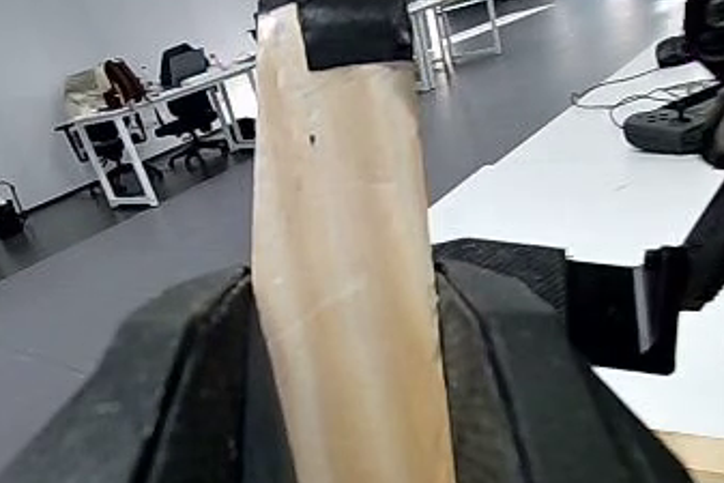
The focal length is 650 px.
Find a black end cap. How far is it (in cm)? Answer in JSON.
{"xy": [353, 24], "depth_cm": 10.1}
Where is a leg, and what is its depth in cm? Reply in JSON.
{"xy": [340, 222], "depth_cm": 9.5}
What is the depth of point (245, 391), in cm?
9.2
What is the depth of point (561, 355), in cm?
7.3
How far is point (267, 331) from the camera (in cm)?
9.4
